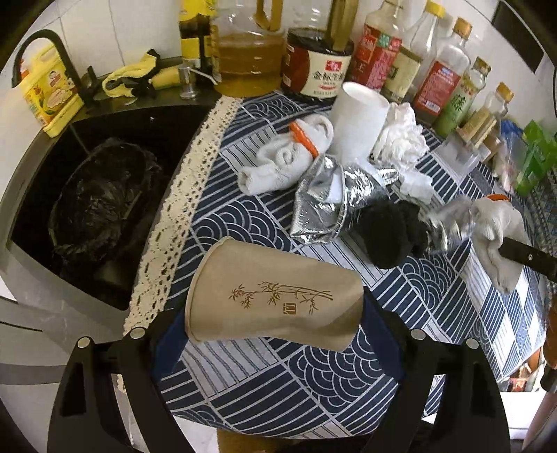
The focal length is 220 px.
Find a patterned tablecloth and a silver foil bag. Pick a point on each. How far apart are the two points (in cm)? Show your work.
Patterned tablecloth: pixel (348, 366), depth ≈ 15.8 cm
Silver foil bag: pixel (327, 206), depth ≈ 17.4 cm
Difference across the image ≈ 14.3 cm
Depth difference = 17.4 - 15.8 = 1.6 cm
Distance = sqrt(difference across the image^2 + depth difference^2) = sqrt(14.3^2 + 1.6^2) = 14.4 cm
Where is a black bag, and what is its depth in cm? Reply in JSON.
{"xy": [101, 199], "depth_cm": 36.0}
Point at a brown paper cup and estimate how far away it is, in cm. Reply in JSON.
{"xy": [272, 296], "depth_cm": 10.1}
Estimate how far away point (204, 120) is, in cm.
25.9
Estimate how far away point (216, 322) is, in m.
0.092
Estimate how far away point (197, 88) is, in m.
0.282
